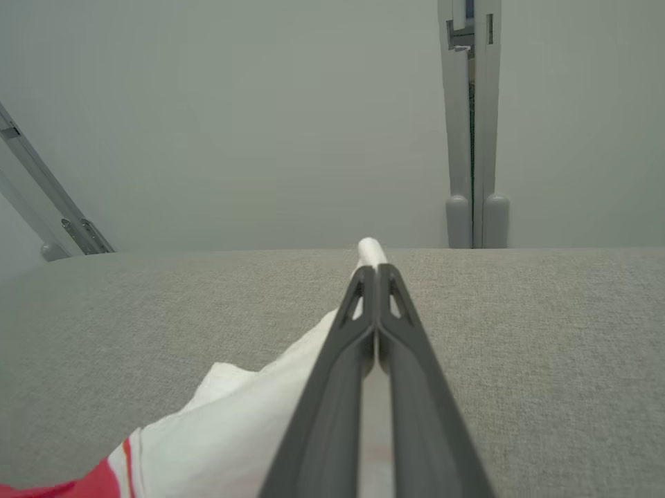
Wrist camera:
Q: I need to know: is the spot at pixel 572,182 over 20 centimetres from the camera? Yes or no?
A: yes
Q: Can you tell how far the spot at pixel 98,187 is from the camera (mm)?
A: Close to 870 millimetres.
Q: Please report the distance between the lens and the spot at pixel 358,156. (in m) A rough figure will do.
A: 0.60 metres or so.
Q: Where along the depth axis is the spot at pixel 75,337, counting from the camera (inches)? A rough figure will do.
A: Roughly 12 inches from the viewpoint.
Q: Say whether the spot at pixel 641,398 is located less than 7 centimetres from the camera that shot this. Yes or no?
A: no
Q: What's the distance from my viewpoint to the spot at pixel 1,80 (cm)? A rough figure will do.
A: Maybe 75 centimetres.
